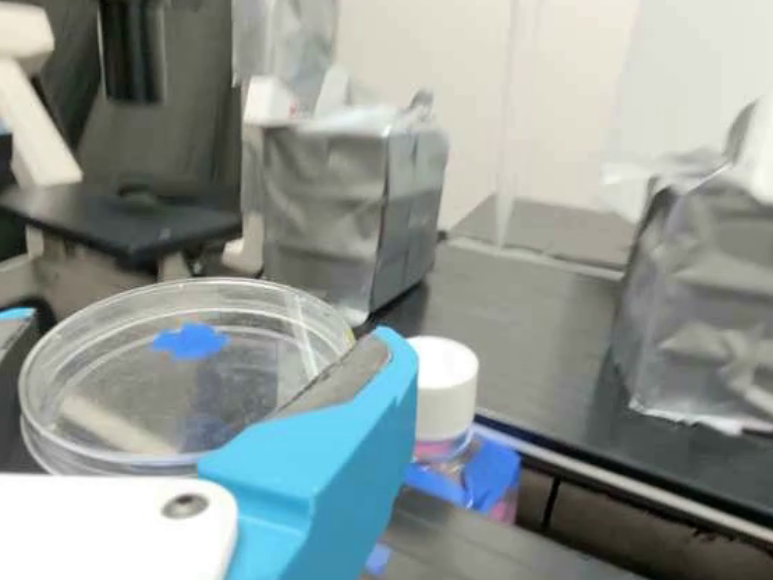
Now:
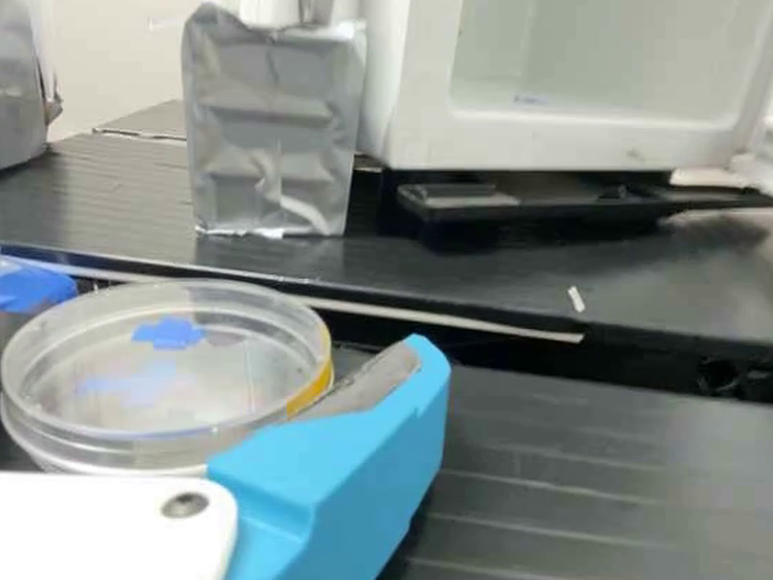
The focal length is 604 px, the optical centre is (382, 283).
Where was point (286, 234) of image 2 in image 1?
[745, 431]
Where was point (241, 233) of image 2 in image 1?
[690, 422]
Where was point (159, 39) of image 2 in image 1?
[466, 124]
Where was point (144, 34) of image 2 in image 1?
[453, 119]
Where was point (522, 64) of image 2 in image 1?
out of view
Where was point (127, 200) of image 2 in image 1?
[530, 344]
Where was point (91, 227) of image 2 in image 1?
[518, 387]
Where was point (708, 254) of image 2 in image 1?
out of view
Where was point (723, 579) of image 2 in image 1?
out of view
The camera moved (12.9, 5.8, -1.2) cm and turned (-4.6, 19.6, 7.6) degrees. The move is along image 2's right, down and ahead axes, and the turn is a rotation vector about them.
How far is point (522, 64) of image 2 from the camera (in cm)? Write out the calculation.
Same point in image 1: out of view, so can't triangulate
Depth ≈ 68.1 cm
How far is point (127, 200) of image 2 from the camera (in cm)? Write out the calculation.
Same point in image 1: (530, 344)
Lens distortion: small
Without the rotation = (530, 344) rotated by (4.6, -19.6, -7.6) degrees = (324, 288)
Disparity in x = 324 − 127 = 197 px
Pixels from centre = 324 − 382 = -58 px
Depth = (focal length × move right − pixels from centre × move ahead) / disparity = (604 × 12.9 − (-58) × (-1.2)) / 197 = (7791.6 − 69.6) / 197 = 7722 / 197 = 39.2 cm
